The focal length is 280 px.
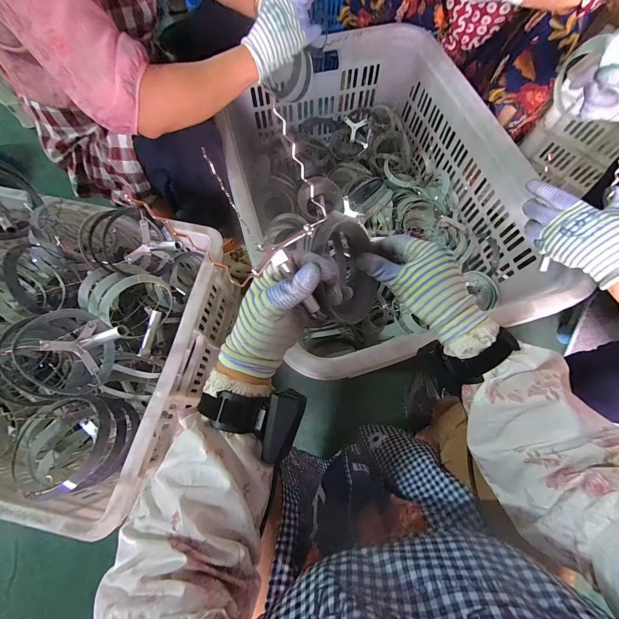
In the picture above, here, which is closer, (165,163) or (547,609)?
(547,609)

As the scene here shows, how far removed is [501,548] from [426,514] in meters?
0.121

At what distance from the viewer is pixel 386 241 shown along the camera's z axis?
0.349m

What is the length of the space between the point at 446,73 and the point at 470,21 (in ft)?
0.938

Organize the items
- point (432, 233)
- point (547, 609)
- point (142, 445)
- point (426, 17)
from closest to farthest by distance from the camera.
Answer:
point (547, 609), point (142, 445), point (432, 233), point (426, 17)

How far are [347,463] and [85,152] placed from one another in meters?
0.810

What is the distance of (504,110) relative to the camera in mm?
744

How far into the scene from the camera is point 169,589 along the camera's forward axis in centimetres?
21.5

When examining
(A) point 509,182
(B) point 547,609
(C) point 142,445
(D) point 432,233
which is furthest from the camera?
(D) point 432,233

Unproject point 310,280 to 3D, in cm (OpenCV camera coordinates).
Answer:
(0.1, -2.5, 24.5)

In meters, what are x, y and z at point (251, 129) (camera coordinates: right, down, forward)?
(-0.172, -0.531, 0.827)

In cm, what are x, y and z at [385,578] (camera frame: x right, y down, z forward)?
(6.0, 21.2, 22.1)

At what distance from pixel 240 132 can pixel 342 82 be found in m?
0.326

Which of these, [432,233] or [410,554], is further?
[432,233]

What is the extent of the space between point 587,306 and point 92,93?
110.8 cm

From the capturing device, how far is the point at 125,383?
509mm

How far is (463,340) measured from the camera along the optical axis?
0.301 meters

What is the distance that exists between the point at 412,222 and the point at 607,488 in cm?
60.7

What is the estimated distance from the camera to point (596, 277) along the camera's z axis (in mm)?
399

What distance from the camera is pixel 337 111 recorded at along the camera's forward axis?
862 mm

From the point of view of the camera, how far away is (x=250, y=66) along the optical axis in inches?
19.07

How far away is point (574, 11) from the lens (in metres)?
0.580

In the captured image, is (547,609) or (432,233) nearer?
(547,609)
